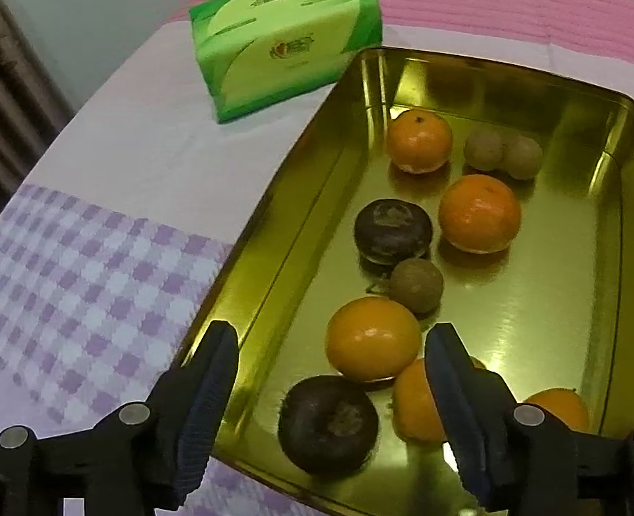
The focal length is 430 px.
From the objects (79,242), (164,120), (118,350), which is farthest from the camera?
(164,120)

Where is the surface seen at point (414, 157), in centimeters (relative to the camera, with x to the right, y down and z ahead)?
(5.4, -5.5, 22.7)

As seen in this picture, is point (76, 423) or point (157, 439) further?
point (76, 423)

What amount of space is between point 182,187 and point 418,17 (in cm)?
25.8

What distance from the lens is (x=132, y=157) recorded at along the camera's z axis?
303 millimetres

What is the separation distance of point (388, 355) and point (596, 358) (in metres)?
0.10

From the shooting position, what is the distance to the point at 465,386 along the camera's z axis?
87mm

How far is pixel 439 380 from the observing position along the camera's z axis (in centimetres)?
10.0

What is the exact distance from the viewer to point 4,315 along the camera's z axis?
248mm

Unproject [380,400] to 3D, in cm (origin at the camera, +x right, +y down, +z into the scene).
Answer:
(2.7, 6.4, 18.2)

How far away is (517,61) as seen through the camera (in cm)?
28.3

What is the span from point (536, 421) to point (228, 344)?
0.249 ft

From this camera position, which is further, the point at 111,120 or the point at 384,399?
the point at 111,120

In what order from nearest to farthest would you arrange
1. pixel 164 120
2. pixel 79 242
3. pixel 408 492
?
pixel 408 492 → pixel 79 242 → pixel 164 120

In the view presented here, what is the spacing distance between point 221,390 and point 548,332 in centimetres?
15.6

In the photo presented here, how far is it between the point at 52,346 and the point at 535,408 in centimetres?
25.9

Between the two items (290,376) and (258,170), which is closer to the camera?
(290,376)

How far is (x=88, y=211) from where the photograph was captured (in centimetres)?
28.0

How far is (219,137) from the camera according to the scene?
0.29 meters

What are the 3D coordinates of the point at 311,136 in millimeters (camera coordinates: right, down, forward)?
(-3, -62, 213)

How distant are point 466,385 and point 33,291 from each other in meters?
0.28

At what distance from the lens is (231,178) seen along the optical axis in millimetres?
269

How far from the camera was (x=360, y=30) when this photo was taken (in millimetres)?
268
